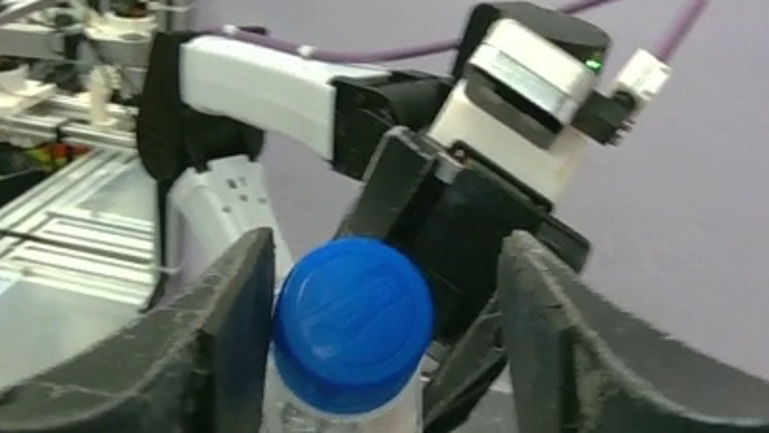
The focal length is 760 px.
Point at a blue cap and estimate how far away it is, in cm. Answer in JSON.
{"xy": [352, 318], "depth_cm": 13.5}
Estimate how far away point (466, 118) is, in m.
0.31
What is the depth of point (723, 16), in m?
0.73
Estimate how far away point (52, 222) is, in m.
1.04
